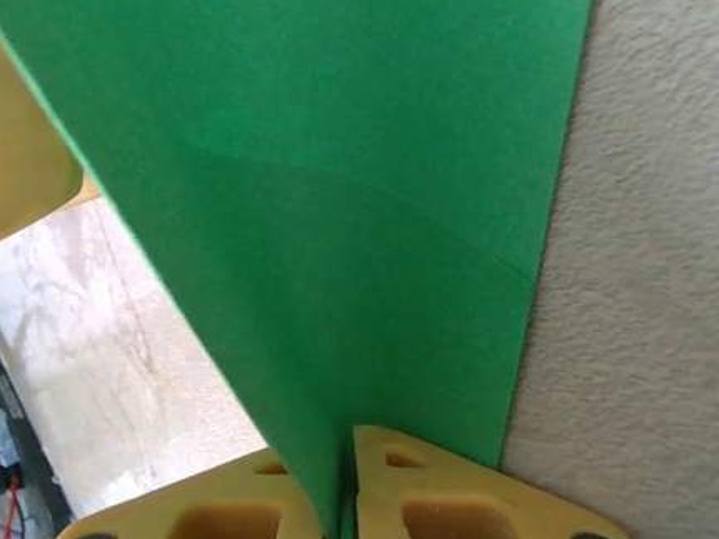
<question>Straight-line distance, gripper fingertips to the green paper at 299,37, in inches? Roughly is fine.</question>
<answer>2</answer>
